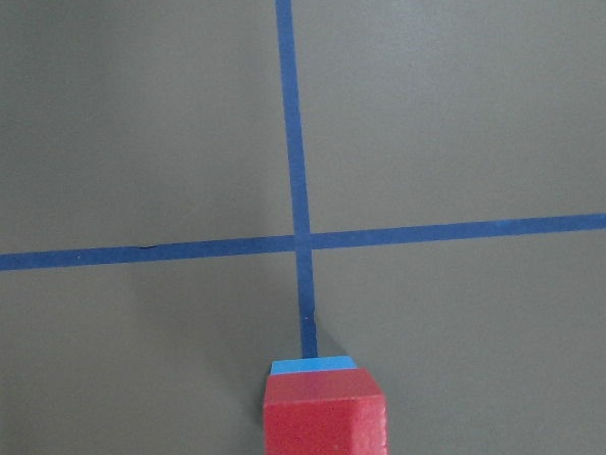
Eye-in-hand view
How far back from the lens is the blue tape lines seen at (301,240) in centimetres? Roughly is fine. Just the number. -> 30
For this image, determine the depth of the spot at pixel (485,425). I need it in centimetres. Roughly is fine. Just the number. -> 29
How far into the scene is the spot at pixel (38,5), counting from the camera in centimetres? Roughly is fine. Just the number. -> 30
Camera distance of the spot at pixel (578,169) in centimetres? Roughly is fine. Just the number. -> 30
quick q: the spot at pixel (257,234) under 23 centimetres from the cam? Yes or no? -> No
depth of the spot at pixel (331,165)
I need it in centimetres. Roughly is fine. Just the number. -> 30
